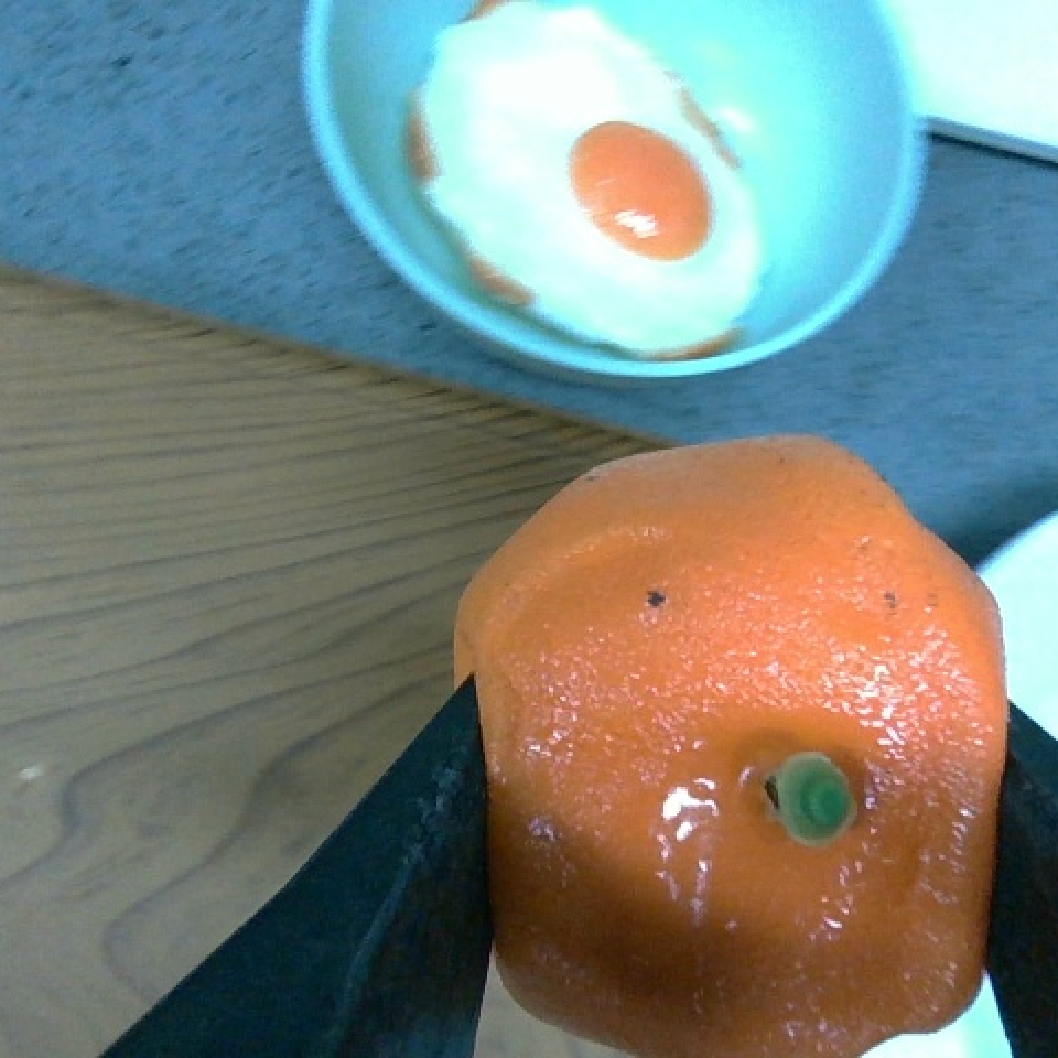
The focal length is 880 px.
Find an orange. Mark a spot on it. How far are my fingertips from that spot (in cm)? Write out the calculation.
Where the fingertips would meet: at (725, 702), depth ≈ 10.2 cm
Orange: at (713, 616), depth ≈ 8.1 cm
Ahead = object depth - fingertip depth = 8.1 - 10.2 = -2.1 cm
Right of the fingertips ≈ -0.3 cm
Down from the fingertips ≈ -1.2 cm
Total distance = √(ahead² + right² + down²) = √((-2.1)² + (-0.3)² + (-1.2)²) = 2.4 cm
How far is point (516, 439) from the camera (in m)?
0.212
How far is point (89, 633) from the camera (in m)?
0.186
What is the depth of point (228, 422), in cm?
19.9
